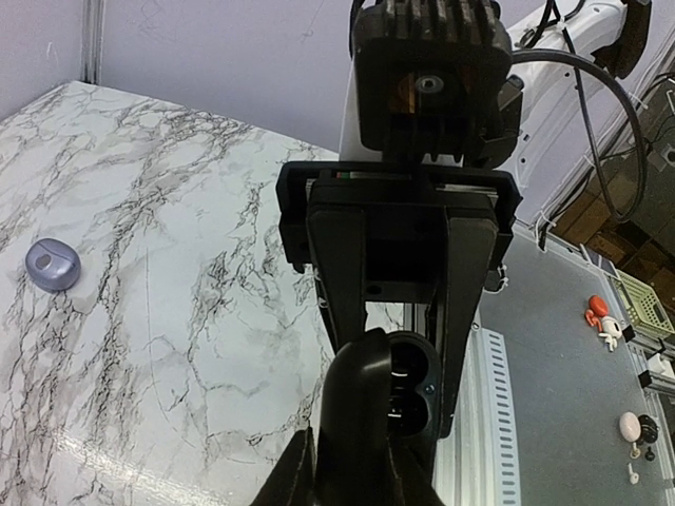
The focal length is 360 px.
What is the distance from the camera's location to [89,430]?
0.677 feet

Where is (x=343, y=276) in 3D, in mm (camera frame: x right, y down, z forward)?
(0, 5, 117)

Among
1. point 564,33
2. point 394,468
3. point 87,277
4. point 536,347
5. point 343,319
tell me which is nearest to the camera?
point 394,468

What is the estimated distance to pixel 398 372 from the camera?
0.10 meters

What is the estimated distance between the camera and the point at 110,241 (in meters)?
0.33

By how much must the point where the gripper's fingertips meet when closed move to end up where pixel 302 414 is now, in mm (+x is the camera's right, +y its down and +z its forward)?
(-37, 79, 192)

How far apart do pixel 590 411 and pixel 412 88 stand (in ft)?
1.75

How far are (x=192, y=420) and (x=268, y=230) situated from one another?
239 millimetres

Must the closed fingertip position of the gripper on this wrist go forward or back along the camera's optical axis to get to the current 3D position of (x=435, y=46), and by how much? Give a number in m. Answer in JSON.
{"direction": "back", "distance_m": 0.029}

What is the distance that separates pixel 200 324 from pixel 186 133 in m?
0.34

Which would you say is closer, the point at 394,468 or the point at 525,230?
the point at 394,468

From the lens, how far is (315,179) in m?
0.14

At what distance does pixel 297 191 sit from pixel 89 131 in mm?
501

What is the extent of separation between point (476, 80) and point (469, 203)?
0.197ft

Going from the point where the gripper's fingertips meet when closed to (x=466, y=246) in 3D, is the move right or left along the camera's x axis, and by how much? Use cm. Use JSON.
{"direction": "right", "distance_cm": 4.1}

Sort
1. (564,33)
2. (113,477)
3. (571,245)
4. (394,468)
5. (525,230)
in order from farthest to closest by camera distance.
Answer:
(571,245)
(525,230)
(564,33)
(113,477)
(394,468)

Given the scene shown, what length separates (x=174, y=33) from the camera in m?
0.52

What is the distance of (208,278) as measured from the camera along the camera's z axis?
1.130 ft

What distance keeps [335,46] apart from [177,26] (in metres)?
0.30

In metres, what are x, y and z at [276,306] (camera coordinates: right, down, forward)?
(-0.068, 0.046, 0.352)

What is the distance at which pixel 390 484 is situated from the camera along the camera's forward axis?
0.07 metres

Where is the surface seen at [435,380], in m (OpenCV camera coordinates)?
(0.026, 0.034, 0.096)

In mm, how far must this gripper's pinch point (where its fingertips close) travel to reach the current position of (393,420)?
15

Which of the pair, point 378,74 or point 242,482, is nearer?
point 378,74

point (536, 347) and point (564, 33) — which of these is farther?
point (536, 347)

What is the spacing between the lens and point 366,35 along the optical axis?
64 mm

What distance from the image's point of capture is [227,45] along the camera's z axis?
1.740ft
